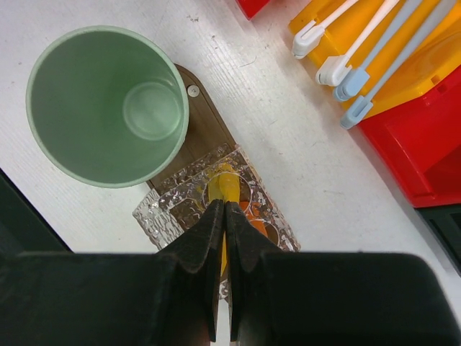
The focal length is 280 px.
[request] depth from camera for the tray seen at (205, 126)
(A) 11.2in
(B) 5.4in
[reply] (A) 11.2in
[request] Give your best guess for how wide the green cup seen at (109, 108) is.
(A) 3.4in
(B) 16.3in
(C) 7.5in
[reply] (A) 3.4in
